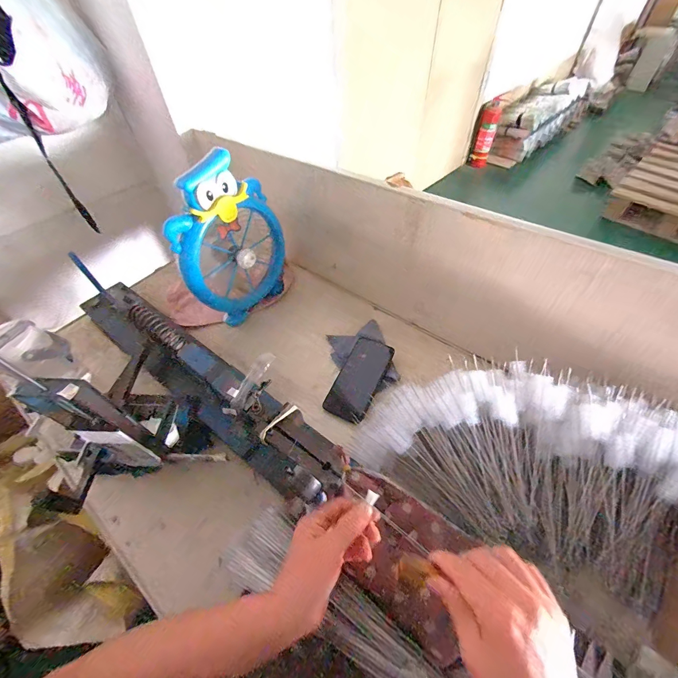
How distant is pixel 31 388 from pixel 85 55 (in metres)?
0.727

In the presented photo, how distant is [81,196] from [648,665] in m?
1.432

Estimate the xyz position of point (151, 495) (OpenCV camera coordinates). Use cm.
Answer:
(-30.0, 25.0, 51.6)

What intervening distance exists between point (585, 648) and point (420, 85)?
90.82 inches

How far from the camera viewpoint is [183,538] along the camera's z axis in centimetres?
48.3

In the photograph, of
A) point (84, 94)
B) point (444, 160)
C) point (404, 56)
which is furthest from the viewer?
point (444, 160)

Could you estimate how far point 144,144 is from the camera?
0.984 metres

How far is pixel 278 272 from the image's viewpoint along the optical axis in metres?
0.744

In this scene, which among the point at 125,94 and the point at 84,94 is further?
the point at 125,94

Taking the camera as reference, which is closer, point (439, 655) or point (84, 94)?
point (439, 655)

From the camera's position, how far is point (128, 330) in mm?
707

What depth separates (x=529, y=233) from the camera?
1.435ft

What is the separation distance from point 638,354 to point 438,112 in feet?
7.075

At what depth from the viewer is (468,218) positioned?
1.551 feet

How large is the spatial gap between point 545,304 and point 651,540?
0.319m

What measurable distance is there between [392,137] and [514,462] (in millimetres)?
2176

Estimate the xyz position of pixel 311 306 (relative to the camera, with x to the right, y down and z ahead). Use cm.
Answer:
(-6.5, -7.5, 75.0)

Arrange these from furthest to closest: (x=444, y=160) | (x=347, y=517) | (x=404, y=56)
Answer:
1. (x=444, y=160)
2. (x=404, y=56)
3. (x=347, y=517)

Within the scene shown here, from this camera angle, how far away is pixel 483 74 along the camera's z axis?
2.102 meters

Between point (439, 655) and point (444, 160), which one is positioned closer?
point (439, 655)

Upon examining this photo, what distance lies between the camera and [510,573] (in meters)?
0.251

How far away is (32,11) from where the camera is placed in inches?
21.35

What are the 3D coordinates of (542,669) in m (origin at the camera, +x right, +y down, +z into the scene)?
(0.132, 0.214, 0.209)
